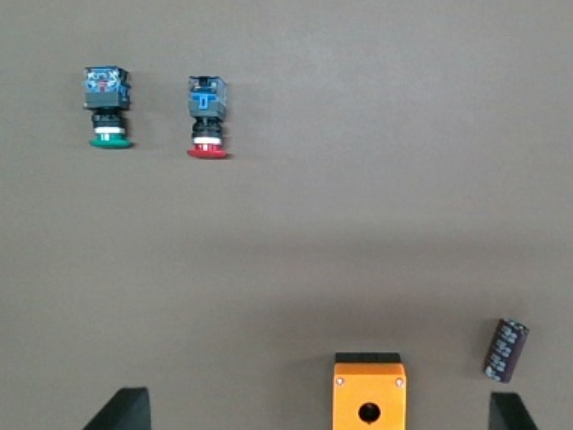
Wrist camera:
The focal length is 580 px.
please estimate depth for the spot at pixel (454,215)
Use centimeters. 59.9 cm
camera to the spot at pixel (525,94) distance pls
Use centimeters. 57.5 cm
What depth does the camera see the spot at pixel (36,372) at in centimeters? 67.0 cm
how far away is the spot at pixel (418,182) from the camera in this shot
Use centimeters. 59.9 cm
Can you estimate how far the spot at pixel (36,372) is from the spot at pixel (297,70) in centimeters? 43.2 cm
